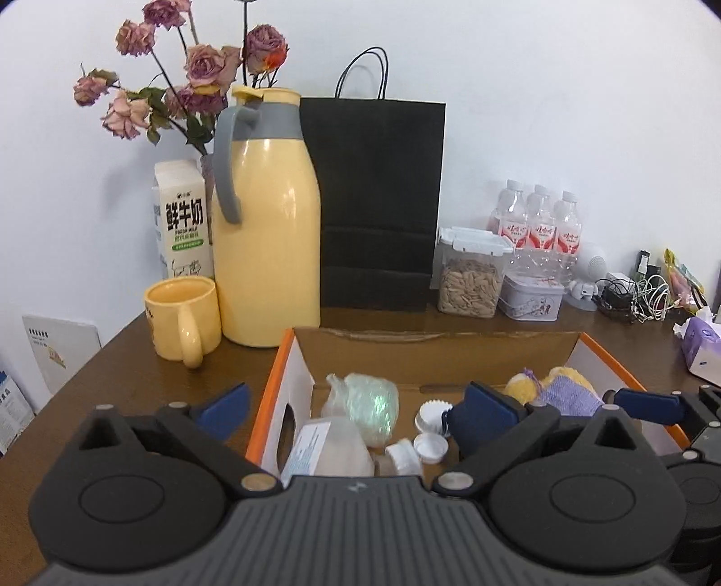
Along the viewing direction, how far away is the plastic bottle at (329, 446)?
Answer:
18.6 centimeters
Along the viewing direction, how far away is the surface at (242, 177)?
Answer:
33.2 centimeters
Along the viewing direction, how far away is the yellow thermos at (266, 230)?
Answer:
35.7 centimeters
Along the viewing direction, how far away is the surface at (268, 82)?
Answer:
37.6 centimeters
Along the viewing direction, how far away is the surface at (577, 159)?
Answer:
53.5 centimeters
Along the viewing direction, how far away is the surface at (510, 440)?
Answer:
7.4 centimeters
